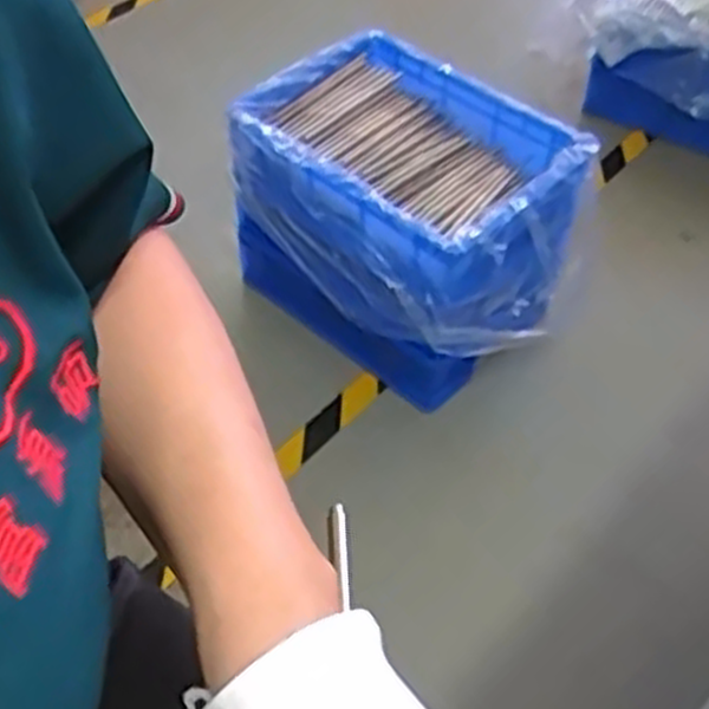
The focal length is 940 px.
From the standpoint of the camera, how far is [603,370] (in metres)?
1.578

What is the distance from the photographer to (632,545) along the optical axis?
4.948 ft

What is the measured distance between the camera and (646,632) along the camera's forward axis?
4.809 feet

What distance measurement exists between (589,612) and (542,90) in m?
0.971

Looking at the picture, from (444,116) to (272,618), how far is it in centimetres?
109.6

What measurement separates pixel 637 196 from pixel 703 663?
76.6 centimetres

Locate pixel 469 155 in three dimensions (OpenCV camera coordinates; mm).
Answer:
(152, -262, 1234)

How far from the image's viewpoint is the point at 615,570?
1.511 m

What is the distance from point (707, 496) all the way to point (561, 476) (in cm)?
24.6

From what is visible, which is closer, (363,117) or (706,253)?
(363,117)

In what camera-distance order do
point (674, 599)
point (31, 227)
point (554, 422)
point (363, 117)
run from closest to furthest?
point (31, 227)
point (363, 117)
point (674, 599)
point (554, 422)

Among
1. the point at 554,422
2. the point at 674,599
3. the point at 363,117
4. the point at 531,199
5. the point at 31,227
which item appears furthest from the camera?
the point at 554,422

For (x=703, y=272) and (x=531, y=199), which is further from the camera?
(x=703, y=272)

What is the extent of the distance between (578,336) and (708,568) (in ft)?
1.423

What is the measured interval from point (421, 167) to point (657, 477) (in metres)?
0.649

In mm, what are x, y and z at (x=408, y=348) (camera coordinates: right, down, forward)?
(70, -9, 1229)

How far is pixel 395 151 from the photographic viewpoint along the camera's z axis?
1.248 meters

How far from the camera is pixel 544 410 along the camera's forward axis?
5.346 ft

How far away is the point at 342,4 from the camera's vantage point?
221.2 cm

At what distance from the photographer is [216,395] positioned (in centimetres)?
33.4

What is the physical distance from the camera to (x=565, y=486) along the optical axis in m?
1.593

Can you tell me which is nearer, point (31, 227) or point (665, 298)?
point (31, 227)

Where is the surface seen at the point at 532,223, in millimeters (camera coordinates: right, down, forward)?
(216, -159, 1137)
